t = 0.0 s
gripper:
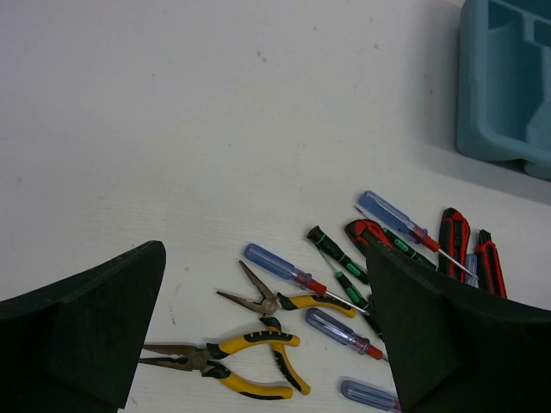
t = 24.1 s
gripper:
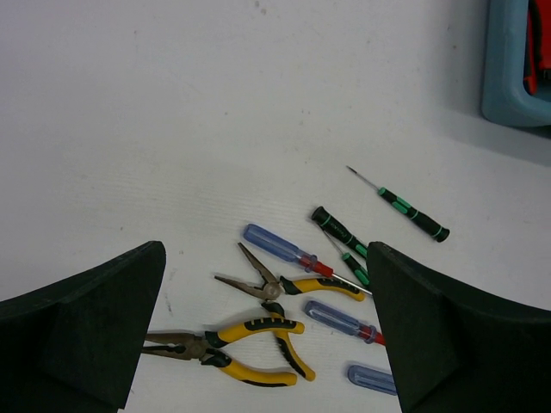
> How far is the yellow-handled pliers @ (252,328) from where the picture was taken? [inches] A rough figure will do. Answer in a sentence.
The depth is 13 inches.
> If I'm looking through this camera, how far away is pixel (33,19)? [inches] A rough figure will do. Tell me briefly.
13 inches or so.
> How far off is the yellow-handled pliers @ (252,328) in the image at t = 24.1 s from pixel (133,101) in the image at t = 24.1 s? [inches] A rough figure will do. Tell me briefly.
Approximately 10 inches.
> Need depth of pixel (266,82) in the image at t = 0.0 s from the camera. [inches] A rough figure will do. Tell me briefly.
Around 17 inches.
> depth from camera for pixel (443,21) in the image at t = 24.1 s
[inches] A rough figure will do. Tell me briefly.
17 inches from the camera.
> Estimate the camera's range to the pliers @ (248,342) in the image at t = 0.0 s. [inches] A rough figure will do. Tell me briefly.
Maybe 13 inches.
